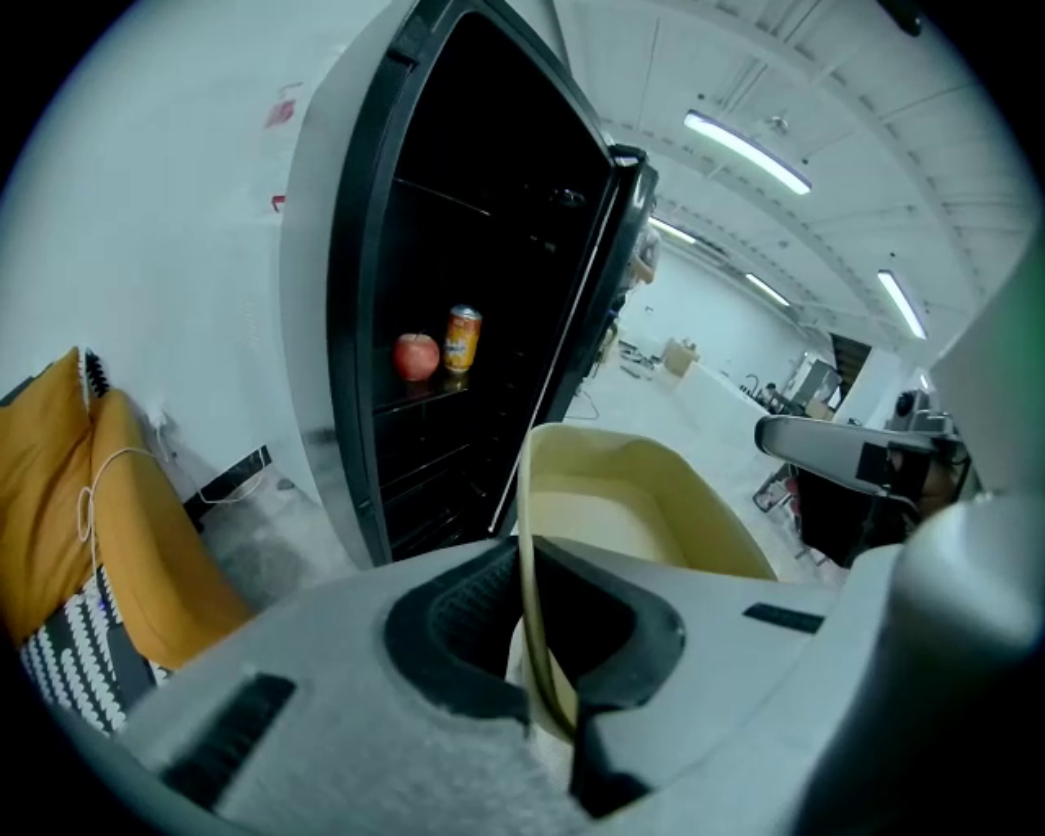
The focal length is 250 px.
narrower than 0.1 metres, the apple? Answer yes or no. yes
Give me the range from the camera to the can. 0.434 metres
